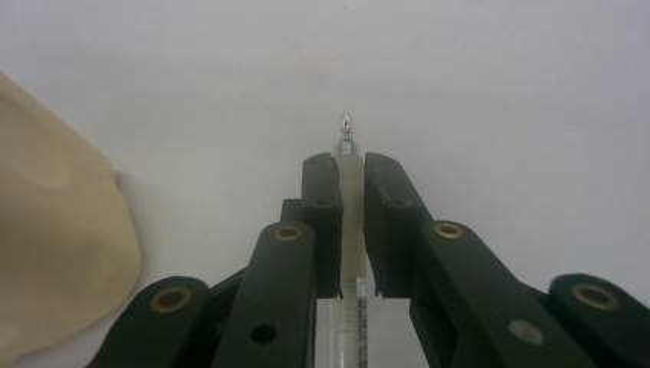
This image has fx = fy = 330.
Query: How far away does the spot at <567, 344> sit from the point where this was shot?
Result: 0.047m
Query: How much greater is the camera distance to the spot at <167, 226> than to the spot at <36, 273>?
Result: 0.062m
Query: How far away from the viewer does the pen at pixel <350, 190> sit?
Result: 0.103m
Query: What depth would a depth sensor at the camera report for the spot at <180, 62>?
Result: 0.197m
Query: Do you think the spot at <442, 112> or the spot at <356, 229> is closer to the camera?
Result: The spot at <356, 229>
